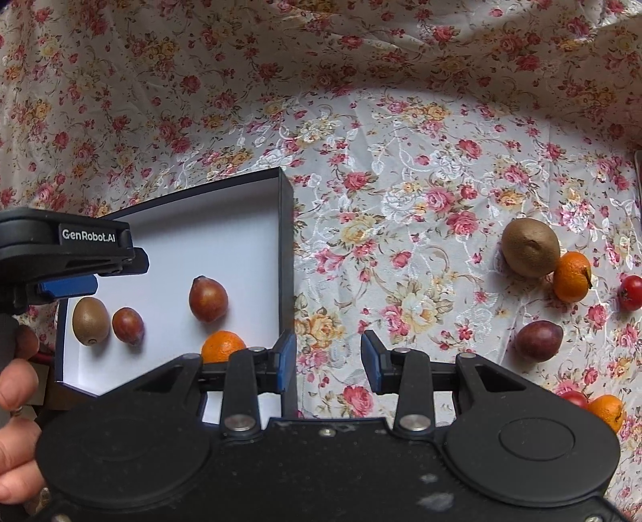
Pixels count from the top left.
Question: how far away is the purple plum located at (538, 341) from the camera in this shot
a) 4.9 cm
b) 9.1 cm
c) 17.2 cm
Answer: c

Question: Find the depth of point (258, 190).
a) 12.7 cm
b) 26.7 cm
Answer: b

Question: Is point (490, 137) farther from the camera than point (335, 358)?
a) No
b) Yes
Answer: b

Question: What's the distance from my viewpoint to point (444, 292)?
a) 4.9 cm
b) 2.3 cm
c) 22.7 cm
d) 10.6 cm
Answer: c

